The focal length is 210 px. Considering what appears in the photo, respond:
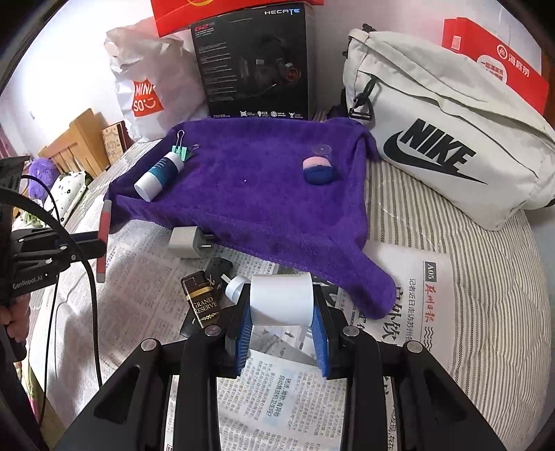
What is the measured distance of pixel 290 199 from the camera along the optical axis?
0.769ft

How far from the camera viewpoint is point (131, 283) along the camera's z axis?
192 millimetres

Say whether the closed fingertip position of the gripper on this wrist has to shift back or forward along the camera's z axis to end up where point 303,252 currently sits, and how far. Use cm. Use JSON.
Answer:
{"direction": "forward", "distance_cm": 3.9}

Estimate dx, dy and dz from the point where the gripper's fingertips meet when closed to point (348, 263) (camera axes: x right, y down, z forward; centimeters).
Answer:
(4.9, -1.6, 2.4)

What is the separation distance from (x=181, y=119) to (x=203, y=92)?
7.3 centimetres

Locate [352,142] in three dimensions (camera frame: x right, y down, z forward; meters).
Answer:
(0.092, -0.122, 0.250)

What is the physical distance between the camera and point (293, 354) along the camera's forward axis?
0.147 m

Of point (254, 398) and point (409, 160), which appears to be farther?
point (409, 160)

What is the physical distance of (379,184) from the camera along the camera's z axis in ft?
0.817

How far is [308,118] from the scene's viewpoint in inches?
13.66

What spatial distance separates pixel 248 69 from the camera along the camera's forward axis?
285mm

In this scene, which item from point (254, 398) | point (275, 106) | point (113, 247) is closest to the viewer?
point (254, 398)

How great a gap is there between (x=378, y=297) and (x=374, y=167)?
0.197 m

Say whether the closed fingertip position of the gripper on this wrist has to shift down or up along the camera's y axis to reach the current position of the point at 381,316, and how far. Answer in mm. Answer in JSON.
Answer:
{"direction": "down", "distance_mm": 27}

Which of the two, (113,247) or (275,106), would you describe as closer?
(113,247)

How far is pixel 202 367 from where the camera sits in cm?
5.7

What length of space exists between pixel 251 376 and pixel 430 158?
0.295m

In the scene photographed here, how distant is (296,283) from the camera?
11.0 cm

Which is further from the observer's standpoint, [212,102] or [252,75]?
[212,102]

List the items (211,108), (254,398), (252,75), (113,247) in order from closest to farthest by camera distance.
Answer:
1. (254,398)
2. (113,247)
3. (252,75)
4. (211,108)

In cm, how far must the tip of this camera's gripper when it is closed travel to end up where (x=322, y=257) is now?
5.0

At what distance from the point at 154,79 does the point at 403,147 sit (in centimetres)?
41.3

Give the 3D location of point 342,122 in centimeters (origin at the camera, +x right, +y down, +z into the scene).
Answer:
(8.8, -16.5, 27.1)

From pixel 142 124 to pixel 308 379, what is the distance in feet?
1.699

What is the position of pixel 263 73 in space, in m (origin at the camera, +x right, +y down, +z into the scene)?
(-0.032, -0.278, 0.288)

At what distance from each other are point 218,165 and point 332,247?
21.4cm

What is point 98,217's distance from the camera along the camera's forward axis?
261mm
